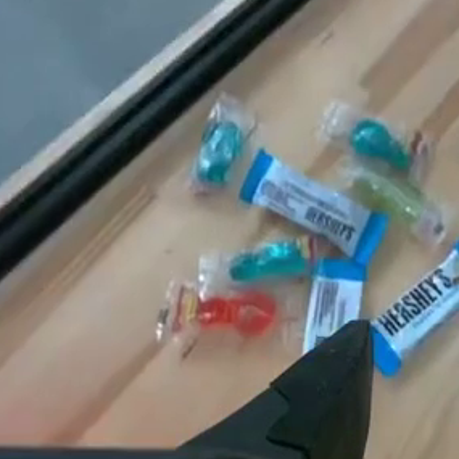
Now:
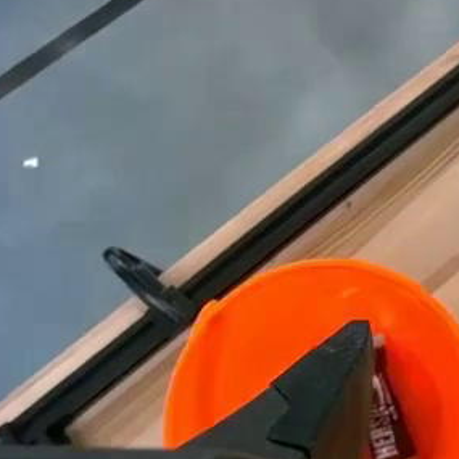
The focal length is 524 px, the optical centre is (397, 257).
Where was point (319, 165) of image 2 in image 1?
out of view
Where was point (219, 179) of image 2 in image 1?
out of view
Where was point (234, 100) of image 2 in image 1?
out of view
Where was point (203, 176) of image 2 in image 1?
out of view
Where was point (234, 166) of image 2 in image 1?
out of view
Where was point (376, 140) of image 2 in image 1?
out of view
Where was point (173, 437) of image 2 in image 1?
out of view
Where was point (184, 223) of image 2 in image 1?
out of view
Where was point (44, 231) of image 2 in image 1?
out of view
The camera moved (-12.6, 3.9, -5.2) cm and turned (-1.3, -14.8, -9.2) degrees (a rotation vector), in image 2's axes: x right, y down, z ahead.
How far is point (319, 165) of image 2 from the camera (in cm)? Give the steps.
Same point in image 1: out of view, so can't triangulate
Depth: about 39.2 cm
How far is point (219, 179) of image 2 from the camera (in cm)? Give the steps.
Same point in image 1: out of view, so can't triangulate
Depth: about 137.4 cm
